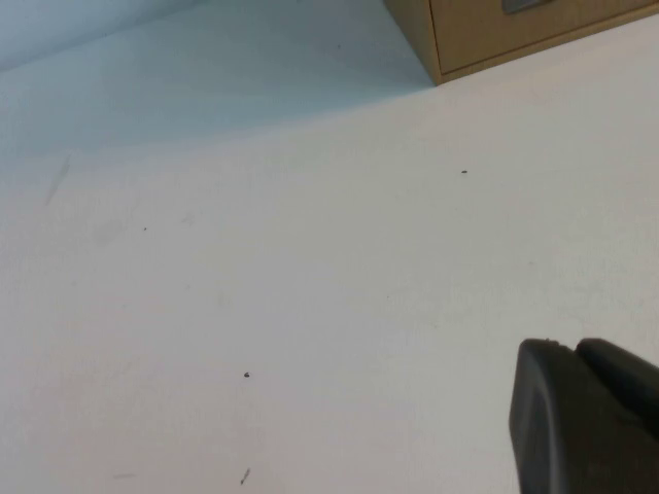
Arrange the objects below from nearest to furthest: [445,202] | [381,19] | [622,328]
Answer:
[622,328]
[445,202]
[381,19]

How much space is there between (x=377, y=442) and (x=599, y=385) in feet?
0.544

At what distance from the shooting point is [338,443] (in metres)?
0.254

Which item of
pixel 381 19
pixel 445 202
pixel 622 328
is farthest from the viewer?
pixel 381 19

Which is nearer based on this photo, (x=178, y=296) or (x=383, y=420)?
(x=383, y=420)

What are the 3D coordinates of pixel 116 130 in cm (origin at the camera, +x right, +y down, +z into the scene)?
(-17.3, -9.9, 50.8)

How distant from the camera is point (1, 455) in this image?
0.989ft

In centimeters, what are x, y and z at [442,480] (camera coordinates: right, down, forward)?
(4.0, 8.3, 23.1)

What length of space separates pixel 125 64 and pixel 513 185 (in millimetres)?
425

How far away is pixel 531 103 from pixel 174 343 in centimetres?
24.8

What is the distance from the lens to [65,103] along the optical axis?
1.886ft

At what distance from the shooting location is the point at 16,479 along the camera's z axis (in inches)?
11.36

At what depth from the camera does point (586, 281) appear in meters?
0.274

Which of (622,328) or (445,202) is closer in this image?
(622,328)

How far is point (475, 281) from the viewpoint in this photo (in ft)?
0.958

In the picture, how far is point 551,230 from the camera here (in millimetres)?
301

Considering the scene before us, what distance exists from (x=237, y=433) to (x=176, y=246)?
0.474ft

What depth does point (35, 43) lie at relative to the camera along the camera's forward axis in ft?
2.049

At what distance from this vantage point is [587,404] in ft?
0.291

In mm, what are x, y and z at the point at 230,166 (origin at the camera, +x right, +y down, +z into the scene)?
(-69, -59, 424)

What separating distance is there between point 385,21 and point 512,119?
187mm

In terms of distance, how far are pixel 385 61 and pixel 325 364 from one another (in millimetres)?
267

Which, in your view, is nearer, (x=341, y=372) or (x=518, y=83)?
(x=341, y=372)
